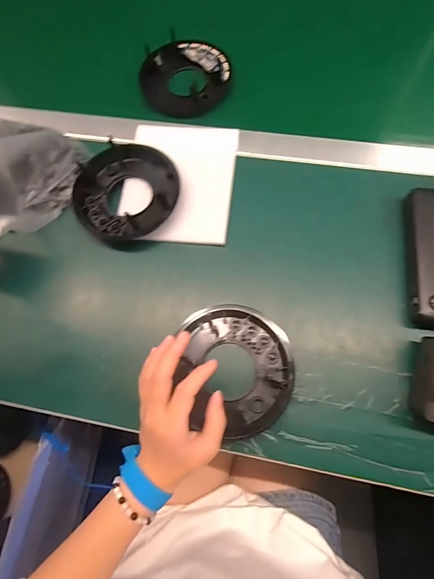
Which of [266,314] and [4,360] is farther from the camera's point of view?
[4,360]

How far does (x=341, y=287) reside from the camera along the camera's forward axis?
1.154ft

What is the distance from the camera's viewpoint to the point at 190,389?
27.8 cm

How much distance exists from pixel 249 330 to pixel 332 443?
135 mm

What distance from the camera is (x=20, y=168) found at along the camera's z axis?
1.181ft

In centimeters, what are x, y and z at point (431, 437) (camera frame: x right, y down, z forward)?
(20.3, 14.0, 30.7)

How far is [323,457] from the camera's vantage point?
0.310 metres

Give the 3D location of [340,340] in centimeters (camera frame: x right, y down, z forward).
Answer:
(13.0, 5.4, 34.1)

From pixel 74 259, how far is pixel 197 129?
24.1 centimetres

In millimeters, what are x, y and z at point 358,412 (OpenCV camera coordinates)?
(140, 122, 321)

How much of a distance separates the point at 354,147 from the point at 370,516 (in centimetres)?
70.2

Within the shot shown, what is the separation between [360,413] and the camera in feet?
1.052

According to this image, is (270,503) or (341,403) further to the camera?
(270,503)

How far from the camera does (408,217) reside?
370 millimetres

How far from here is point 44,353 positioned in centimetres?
45.0

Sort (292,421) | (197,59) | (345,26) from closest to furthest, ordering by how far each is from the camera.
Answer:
(292,421) < (197,59) < (345,26)

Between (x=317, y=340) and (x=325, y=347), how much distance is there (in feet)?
0.036

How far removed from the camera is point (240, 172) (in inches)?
16.50

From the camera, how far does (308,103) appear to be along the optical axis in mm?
656

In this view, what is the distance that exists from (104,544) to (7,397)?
234mm

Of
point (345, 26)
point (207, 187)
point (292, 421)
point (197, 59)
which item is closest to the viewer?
point (292, 421)

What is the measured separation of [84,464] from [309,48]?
33.81 inches

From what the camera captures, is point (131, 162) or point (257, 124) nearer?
point (131, 162)
